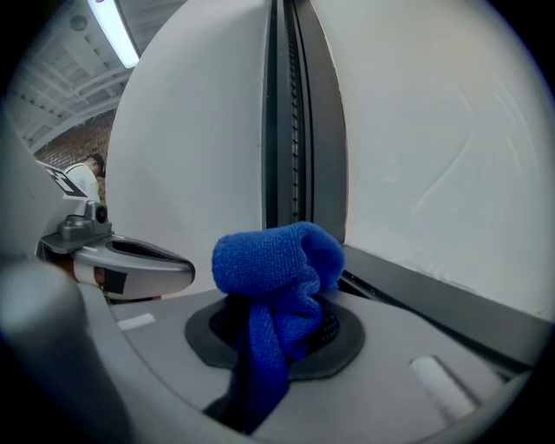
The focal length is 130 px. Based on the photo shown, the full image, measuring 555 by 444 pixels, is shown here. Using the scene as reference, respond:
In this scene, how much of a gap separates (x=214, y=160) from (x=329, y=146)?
166 mm

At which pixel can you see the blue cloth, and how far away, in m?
(277, 261), 0.063 m

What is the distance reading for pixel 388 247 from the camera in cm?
10.8

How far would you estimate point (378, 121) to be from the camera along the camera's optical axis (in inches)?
3.91

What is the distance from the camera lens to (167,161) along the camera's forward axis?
15.7 centimetres

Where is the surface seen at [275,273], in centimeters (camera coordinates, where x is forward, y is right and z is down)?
(6.2, -0.1, 2.7)

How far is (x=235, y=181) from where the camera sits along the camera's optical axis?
0.197 meters

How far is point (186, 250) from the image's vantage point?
188 mm

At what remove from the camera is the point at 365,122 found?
114 millimetres

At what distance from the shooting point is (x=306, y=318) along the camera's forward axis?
2.59 inches

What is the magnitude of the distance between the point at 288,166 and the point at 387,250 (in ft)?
0.443

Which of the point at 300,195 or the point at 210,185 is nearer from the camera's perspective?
the point at 300,195

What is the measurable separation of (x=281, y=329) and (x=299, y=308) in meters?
0.018

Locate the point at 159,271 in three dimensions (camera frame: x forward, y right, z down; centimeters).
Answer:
(7.5, -8.8, 4.0)

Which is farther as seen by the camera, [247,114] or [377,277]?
[247,114]

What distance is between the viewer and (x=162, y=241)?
173 millimetres

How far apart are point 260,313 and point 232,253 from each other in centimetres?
4.0

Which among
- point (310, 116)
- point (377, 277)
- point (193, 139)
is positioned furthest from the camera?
point (193, 139)
